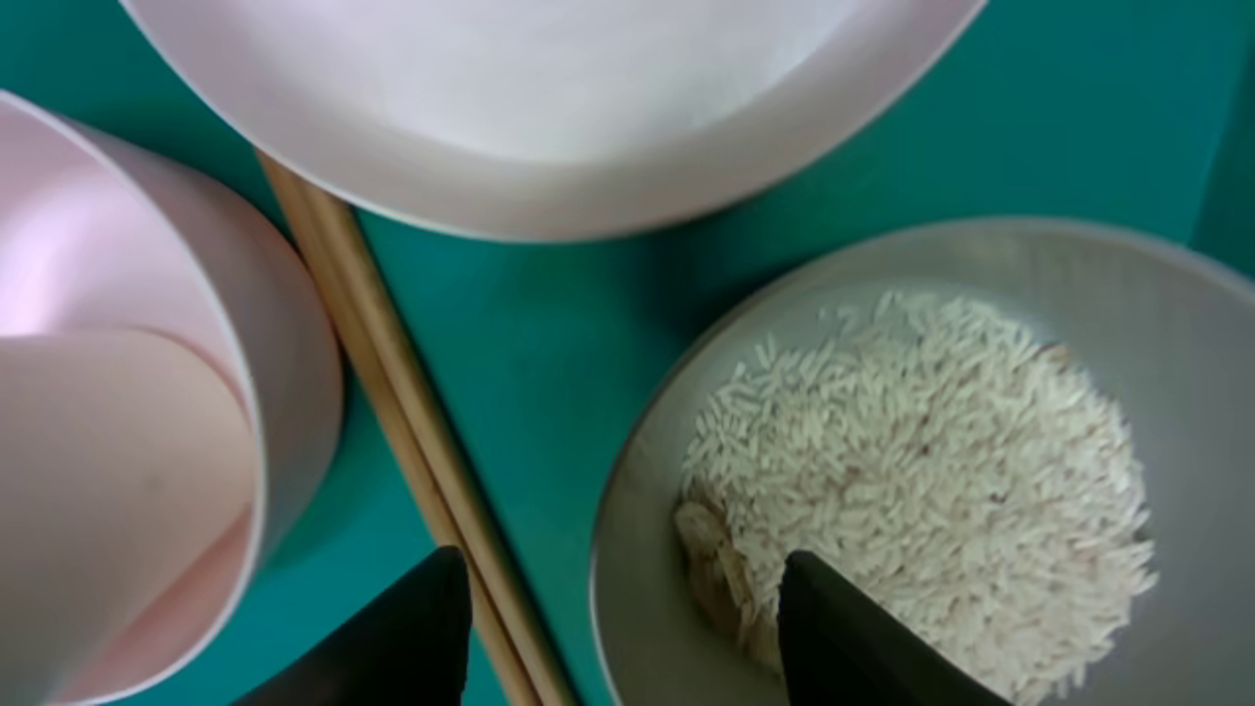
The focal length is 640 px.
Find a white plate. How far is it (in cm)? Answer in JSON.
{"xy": [542, 118], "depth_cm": 13.3}
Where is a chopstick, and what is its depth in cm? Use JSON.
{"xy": [338, 257], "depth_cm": 14.3}
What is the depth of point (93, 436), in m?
0.118
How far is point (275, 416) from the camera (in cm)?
11.9
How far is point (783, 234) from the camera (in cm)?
13.9
